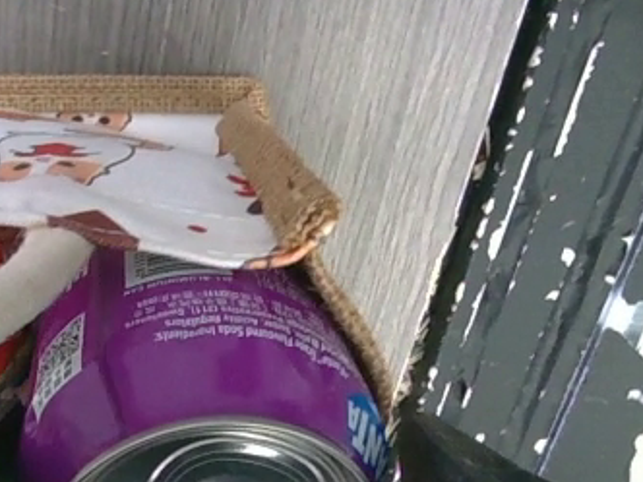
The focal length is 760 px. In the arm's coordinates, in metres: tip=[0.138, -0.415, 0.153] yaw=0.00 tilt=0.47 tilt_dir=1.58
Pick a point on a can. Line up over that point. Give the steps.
Can: pixel (204, 438)
Where the gripper would land: (211, 420)
Gap right in the image ≈ -0.001 m
Gap up in the image ≈ 0.016 m (measured parallel to the ground, though from here the point appears below the landing spot)
Image right, in the arm's axes = (cos(yaw), sin(yaw)) = (cos(0.00), sin(0.00)) = (1.000, 0.000)
Image up, in the arm's axes = (-sin(yaw), cos(yaw)) = (0.000, 1.000)
Move = gap right × image right + gap up × image up = -0.001 × (1.000, 0.000) + 0.016 × (0.000, 1.000) = (-0.001, 0.016) m
Goal = tip + move = (0.138, -0.415) + (-0.001, 0.016) = (0.137, -0.399) m
Length of the move = √((-0.001)² + 0.016²) = 0.016 m
Already lined up (within 0.02 m)? 0.016 < 0.02, so yes
